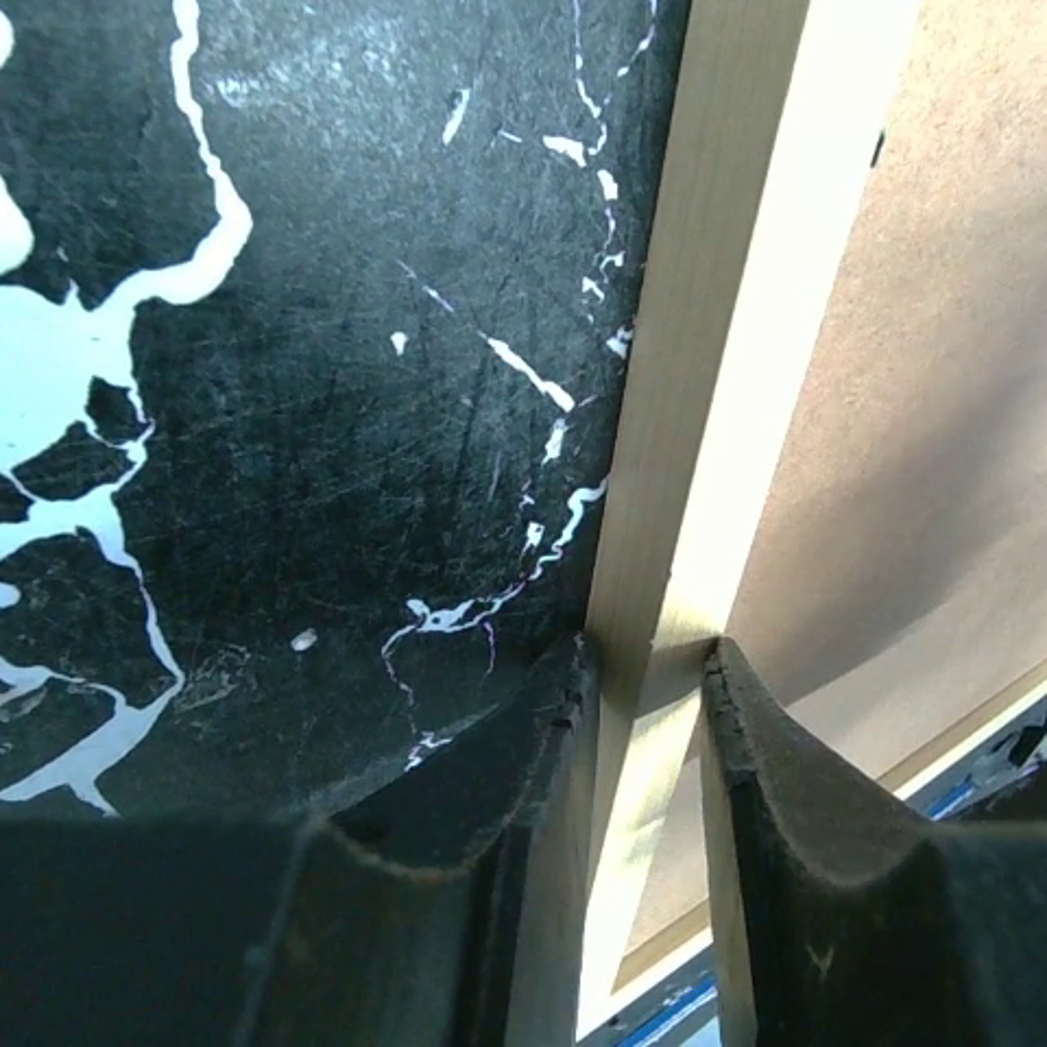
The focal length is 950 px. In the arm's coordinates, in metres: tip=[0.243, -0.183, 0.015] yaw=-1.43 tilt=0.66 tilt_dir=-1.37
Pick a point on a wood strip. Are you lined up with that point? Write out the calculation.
Wood strip: at (788, 59)
Spot straight below the gripper: (644, 645)
Gap right in the image: about 0.012 m
Gap up in the image: about 0.088 m
Image right, in the arm's axes = (cos(yaw), sin(yaw)) = (cos(-1.43), sin(-1.43)) = (0.140, -0.990)
Image up, in the arm's axes = (-sin(yaw), cos(yaw)) = (0.990, 0.140)
Move = gap right * image right + gap up * image up = 0.012 * (0.140, -0.990) + 0.088 * (0.990, 0.140) = (0.089, 0.000) m
Goal = tip + move = (0.243, -0.183) + (0.089, 0.000) = (0.332, -0.183) m
Distance to move = sqrt(0.089^2 + 0.000^2) = 0.089 m
Lined up (within 0.02 m)? 0.089 >= 0.02, so no
